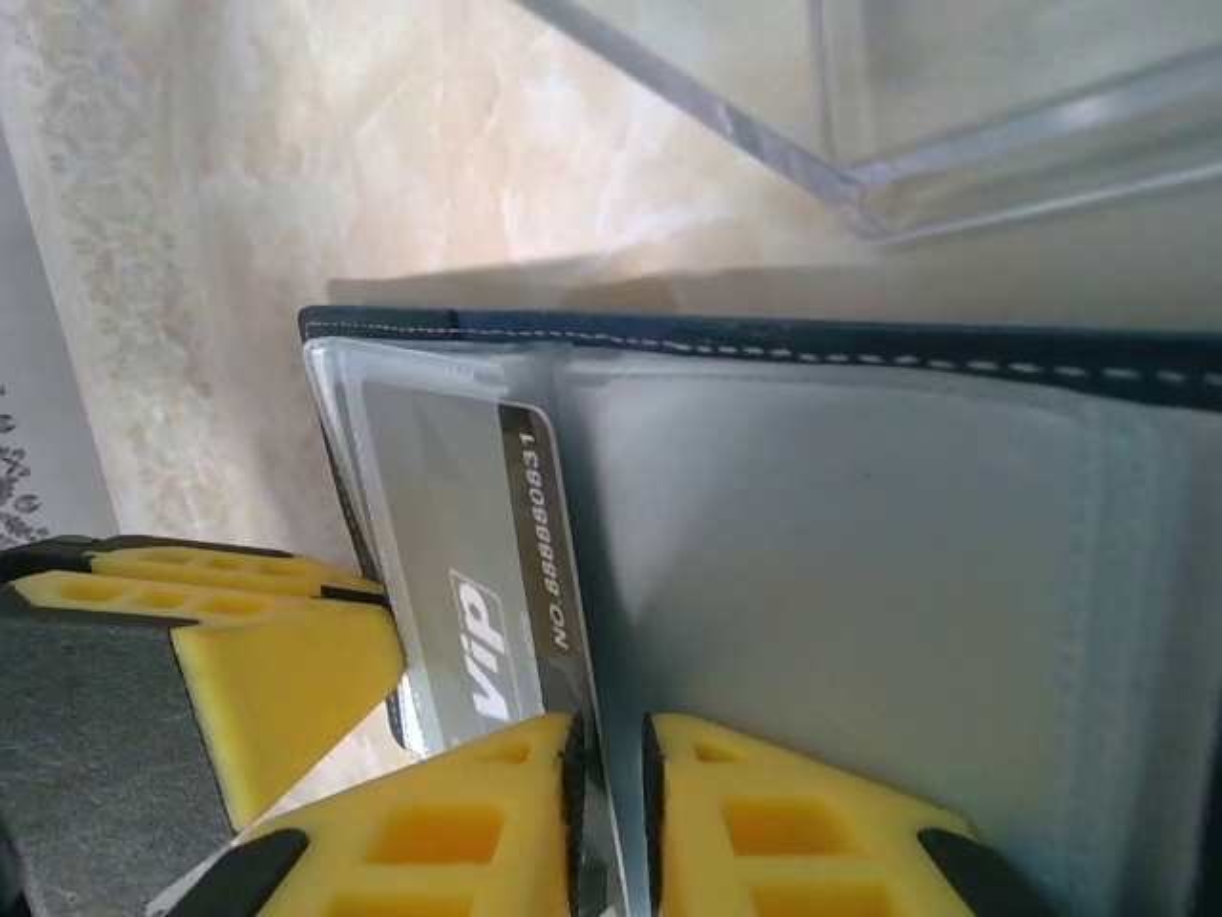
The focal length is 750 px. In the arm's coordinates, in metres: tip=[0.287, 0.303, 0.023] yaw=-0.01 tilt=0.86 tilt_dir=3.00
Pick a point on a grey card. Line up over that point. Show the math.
Grey card: at (459, 554)
Going straight down, the gripper lands at: (641, 734)
Error right in the picture ≈ -0.037 m
Error up in the picture ≈ 0.013 m
Picture right, in the arm's axes = (cos(yaw), sin(yaw)) = (cos(-0.01), sin(-0.01)) = (1.000, -0.010)
Picture up, in the arm's axes = (-sin(yaw), cos(yaw)) = (0.010, 1.000)
Move = error right × picture right + error up × picture up = -0.037 × (1.000, -0.010) + 0.013 × (0.010, 1.000) = (-0.037, 0.013) m
Target = tip + move = (0.287, 0.303) + (-0.037, 0.013) = (0.250, 0.316) m
Length of the move = √((-0.037)² + 0.013²) = 0.039 m
Lined up before moving (within 0.02 m)? 0.039 ≥ 0.02, so no
